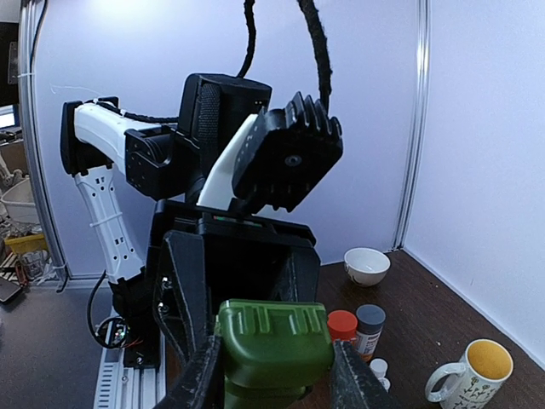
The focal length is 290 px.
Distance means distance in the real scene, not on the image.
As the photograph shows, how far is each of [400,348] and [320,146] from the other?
1.770 feet

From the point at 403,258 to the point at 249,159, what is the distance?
809 mm

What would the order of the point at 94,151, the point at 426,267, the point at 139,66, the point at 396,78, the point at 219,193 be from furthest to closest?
the point at 426,267
the point at 396,78
the point at 139,66
the point at 94,151
the point at 219,193

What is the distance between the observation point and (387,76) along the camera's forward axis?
2.295 ft

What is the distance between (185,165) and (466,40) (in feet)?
2.477

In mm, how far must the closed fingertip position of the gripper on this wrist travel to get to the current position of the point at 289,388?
19

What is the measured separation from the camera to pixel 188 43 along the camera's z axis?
538 mm

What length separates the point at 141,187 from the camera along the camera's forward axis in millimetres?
256

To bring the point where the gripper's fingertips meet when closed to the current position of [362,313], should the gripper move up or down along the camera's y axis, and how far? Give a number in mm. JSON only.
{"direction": "down", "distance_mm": 131}

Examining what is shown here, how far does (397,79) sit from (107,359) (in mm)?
957

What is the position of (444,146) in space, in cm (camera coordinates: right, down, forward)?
(46.7, -15.6, 69.9)

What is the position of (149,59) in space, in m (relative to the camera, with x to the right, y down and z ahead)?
(-0.272, -0.306, 0.525)

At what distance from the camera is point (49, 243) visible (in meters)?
0.572

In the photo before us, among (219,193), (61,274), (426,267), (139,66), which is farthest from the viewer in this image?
(426,267)

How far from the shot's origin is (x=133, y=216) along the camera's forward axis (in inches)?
24.39

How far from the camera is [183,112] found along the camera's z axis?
220 mm

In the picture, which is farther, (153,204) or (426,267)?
(426,267)

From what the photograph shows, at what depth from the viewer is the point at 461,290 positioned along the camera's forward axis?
2.134 ft

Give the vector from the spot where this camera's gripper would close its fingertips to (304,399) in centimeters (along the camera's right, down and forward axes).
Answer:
(4.3, 26.4, 30.1)

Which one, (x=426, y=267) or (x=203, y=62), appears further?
(x=426, y=267)

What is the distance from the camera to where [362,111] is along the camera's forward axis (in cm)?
71.4

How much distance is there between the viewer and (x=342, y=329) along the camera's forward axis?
0.413 metres

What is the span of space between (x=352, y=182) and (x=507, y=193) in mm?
418

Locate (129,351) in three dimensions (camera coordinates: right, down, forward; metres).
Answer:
(-0.276, 0.279, 0.443)

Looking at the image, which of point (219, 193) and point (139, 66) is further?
point (139, 66)

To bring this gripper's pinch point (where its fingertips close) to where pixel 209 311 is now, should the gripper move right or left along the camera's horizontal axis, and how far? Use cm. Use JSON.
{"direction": "left", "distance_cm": 3.0}

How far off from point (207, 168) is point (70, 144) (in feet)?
1.006
